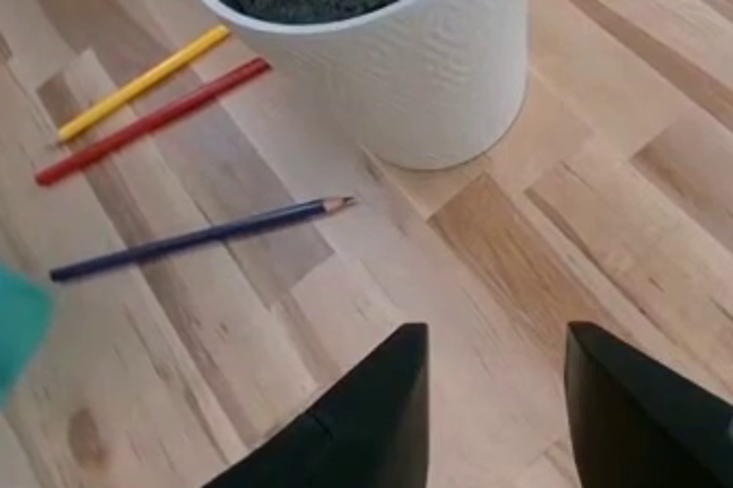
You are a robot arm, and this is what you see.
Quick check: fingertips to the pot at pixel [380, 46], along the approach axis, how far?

145 millimetres

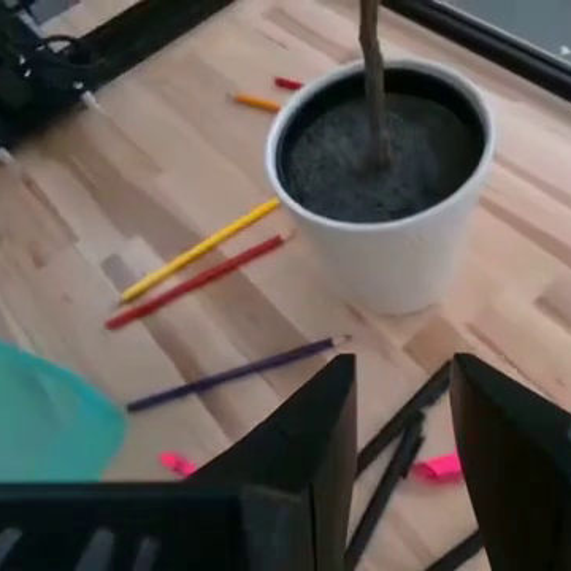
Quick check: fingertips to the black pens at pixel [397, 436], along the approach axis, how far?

191 millimetres

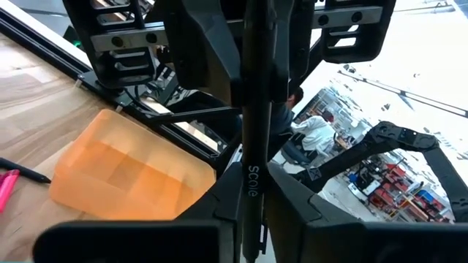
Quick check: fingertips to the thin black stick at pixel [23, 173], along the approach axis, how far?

181 millimetres

